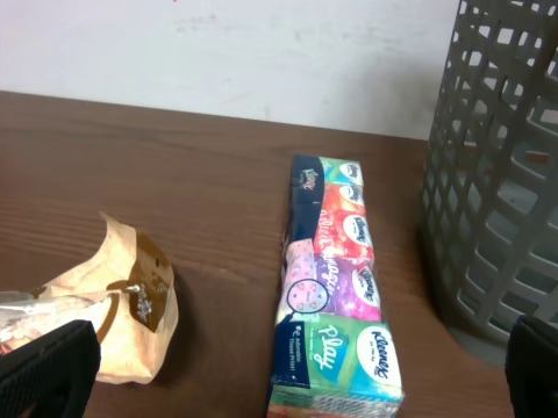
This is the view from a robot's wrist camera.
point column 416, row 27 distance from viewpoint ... 20.6 in
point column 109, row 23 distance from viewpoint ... 21.9 in
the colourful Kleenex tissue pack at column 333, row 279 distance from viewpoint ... 10.0 in
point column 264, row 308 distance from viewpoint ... 12.1 in
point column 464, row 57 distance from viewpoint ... 11.5 in
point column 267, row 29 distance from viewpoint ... 21.4 in
